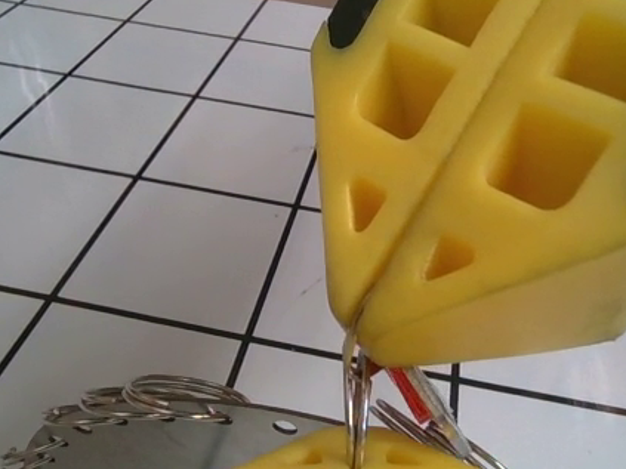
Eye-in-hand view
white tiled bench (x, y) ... (98, 108)
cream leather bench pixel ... Cream leather bench not found
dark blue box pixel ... Dark blue box not visible
